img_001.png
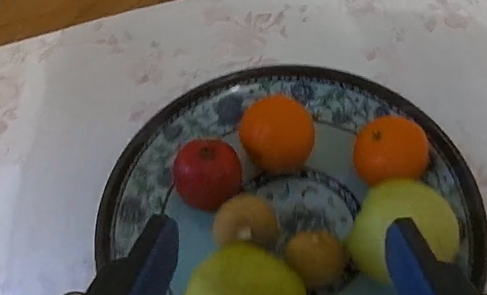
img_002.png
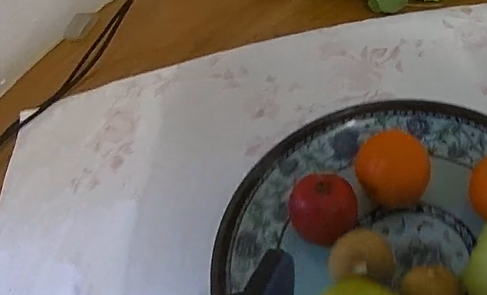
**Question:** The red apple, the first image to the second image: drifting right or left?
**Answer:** right

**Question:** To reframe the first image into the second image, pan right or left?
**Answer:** left

